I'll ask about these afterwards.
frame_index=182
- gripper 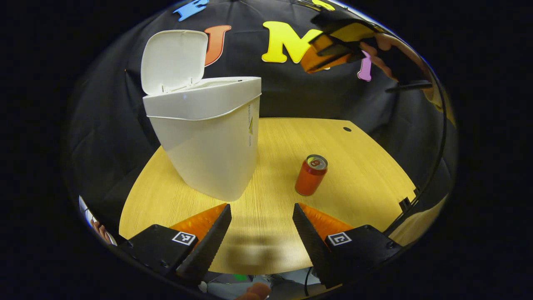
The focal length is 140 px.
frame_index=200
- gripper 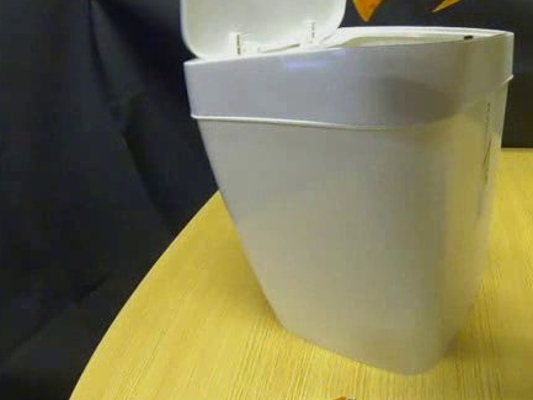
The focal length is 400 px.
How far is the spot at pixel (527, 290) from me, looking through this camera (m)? 0.32 meters.
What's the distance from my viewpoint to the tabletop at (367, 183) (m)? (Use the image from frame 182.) 0.36 meters.
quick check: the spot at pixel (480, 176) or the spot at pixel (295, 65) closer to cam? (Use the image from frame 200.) The spot at pixel (295, 65).
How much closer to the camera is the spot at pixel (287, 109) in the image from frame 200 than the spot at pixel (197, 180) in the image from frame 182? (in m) 0.06 meters.
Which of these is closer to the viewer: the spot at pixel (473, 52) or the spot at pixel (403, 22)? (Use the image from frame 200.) The spot at pixel (473, 52).
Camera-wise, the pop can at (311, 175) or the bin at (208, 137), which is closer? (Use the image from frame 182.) The bin.
